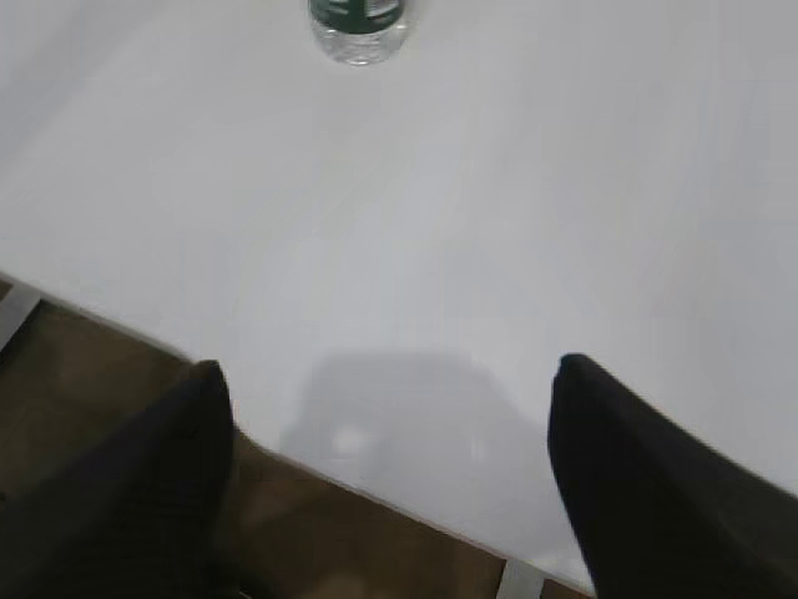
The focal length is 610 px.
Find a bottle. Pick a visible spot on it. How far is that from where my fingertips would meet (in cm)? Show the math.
Where the fingertips would meet: at (395, 405), depth: about 12.1 cm
Bottle: at (358, 31), depth: about 33.5 cm
Ahead = object depth - fingertip depth = 33.5 - 12.1 = 21.4 cm
Right of the fingertips: about -2.2 cm
Down from the fingertips: about -15.9 cm
Total distance = sqrt(ahead^2 + right^2 + down^2) = sqrt(21.4^2 + (-2.2)^2 + (-15.9)^2) = 26.8 cm
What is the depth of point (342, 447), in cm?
25.9
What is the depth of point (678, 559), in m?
0.074
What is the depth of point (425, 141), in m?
0.330
